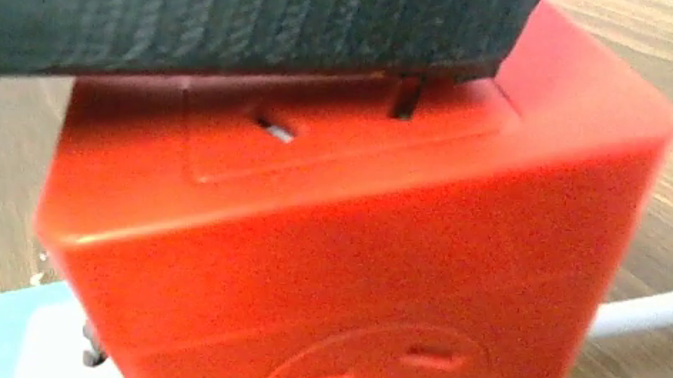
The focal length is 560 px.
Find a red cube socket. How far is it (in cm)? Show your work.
Position in the image: (334, 276)
Opposite edges: (81, 300), (640, 210)
Apparent size = sqrt((640 - 81)^2 + (300 - 210)^2) = 566 px
True size ≈ 5.3 cm
Distance from the camera = focal length * true size / apparent size = 560 * 5.3 / 566 = 5.2 cm
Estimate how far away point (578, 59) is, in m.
0.054
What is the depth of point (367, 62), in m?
0.045
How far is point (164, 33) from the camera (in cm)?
4.1
